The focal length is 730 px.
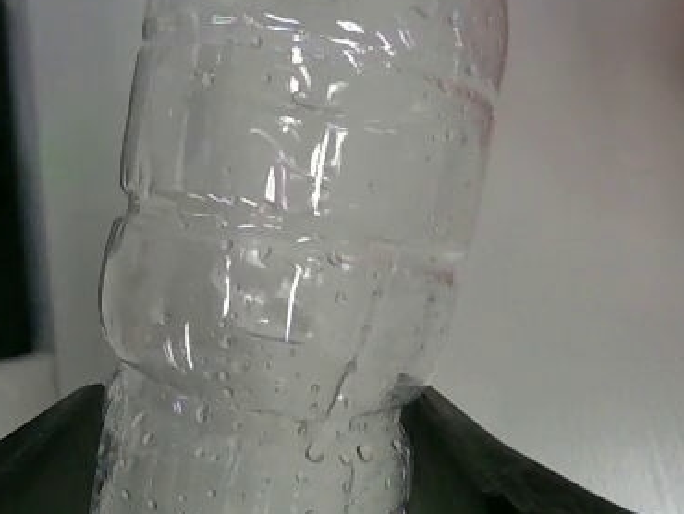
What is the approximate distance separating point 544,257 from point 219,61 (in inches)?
9.05

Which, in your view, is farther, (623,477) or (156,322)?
(623,477)

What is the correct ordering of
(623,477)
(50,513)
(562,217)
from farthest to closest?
(562,217) → (623,477) → (50,513)

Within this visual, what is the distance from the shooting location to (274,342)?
0.114 metres

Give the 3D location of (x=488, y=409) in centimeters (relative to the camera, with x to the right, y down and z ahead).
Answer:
(6.0, 6.3, 30.6)

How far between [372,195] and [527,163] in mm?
225

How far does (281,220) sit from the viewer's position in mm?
114

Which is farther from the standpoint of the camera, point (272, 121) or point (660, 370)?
point (660, 370)

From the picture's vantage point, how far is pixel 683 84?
12.97 inches

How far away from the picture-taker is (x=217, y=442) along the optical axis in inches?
4.47

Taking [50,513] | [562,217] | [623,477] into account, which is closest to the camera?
[50,513]

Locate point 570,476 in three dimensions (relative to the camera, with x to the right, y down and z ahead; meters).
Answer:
(0.092, 0.089, 0.298)

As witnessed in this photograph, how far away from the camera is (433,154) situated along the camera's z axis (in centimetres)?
12.2

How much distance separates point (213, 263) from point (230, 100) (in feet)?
0.083

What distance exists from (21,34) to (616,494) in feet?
1.130

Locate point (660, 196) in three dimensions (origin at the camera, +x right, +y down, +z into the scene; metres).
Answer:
(0.133, -0.025, 0.319)

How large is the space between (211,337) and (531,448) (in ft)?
0.727

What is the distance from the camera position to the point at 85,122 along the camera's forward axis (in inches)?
13.67

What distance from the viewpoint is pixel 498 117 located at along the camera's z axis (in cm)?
33.3

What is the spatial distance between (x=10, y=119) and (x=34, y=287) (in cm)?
8.5

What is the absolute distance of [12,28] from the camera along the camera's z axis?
358 mm

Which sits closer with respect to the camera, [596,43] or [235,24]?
[235,24]

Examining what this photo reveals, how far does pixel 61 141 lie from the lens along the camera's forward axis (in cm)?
34.6
